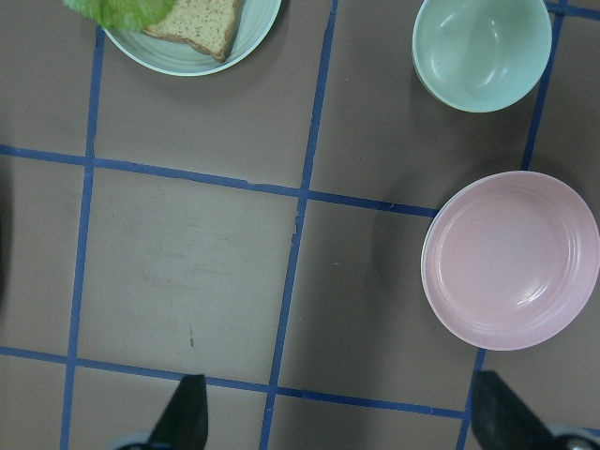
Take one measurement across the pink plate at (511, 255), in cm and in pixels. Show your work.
Actual span ≈ 20.2 cm
Opposite edges: (510, 172), (510, 349)
Span in the image = 349 − 172 = 177 px
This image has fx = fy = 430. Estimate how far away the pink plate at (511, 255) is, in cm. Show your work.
Distance from the camera = focal length × actual span / span in the image = 430 × 20.2 / 177 = 49.1 cm
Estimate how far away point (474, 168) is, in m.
0.49
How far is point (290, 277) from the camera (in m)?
0.51
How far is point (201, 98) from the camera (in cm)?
47.7
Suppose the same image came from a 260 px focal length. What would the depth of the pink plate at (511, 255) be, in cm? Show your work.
Distance from the camera = focal length × actual span / span in the image = 260 × 20.2 / 177 = 29.7 cm
